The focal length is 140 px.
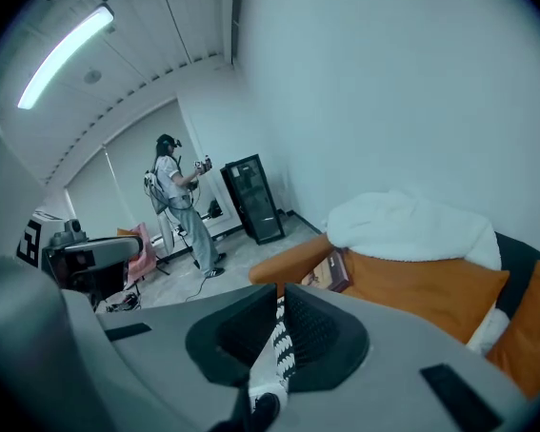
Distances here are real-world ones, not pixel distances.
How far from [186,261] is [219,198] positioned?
1.168 metres

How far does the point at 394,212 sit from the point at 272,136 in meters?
1.685

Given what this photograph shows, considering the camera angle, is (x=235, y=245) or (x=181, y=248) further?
(x=181, y=248)

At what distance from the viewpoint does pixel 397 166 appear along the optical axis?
0.406 meters

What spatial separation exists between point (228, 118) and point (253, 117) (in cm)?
39.4

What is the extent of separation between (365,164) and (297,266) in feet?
1.837

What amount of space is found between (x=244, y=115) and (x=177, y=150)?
4.001ft

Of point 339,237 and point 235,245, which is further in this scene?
point 235,245

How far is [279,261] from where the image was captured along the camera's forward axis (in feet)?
1.983

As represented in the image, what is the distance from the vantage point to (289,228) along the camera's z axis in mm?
1940

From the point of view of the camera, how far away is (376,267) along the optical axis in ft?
1.119

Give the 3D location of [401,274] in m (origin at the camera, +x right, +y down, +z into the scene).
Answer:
(0.329, 0.151, 0.268)

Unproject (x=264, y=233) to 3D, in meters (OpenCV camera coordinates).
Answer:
(-0.073, 0.221, 1.799)

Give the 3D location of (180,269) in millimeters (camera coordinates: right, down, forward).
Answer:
(-1369, 817, 1957)

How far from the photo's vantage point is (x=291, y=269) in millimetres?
585

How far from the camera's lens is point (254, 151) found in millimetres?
2113

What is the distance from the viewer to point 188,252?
7.916 ft

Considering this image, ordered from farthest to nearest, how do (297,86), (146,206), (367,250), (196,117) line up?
(146,206), (196,117), (297,86), (367,250)

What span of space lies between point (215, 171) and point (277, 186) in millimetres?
1006

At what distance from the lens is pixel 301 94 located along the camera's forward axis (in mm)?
755

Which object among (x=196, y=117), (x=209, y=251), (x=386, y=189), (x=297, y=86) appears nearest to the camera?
(x=386, y=189)

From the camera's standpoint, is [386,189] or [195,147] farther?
[195,147]

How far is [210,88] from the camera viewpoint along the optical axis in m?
1.733
